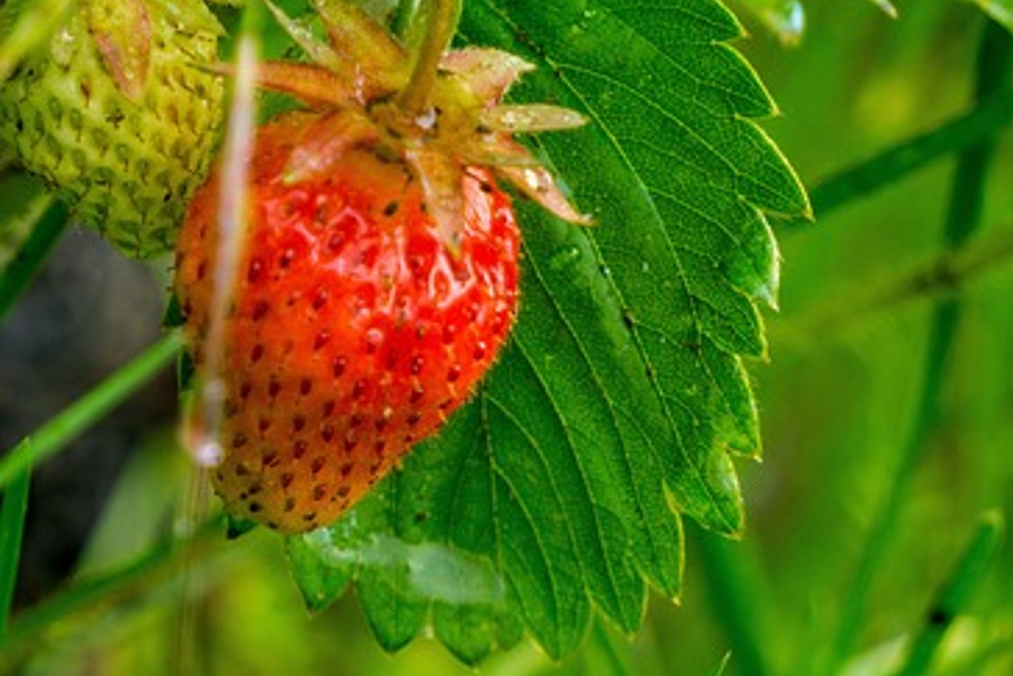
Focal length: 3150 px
**I'm wondering whether the ripe red strawberry near [354, 265] is less wide than 0.4 inches.**
no

**Need to know how long the ripe red strawberry near [354, 265] is before moving on.**
1.4 inches

**So how far away from us is the ripe red strawberry near [354, 265] in this picture?**
8.4 inches

